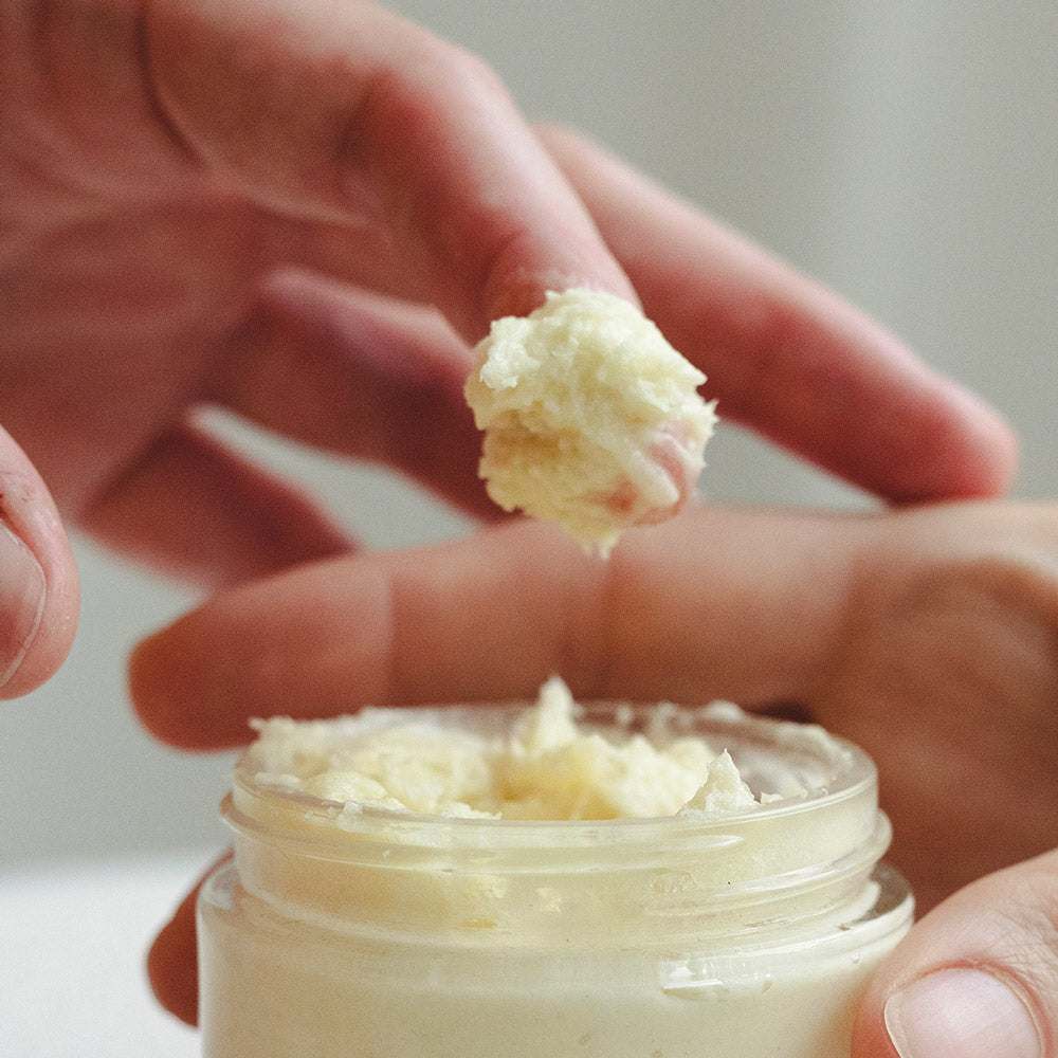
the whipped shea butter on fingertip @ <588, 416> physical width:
2.2 cm
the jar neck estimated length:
5.3 cm
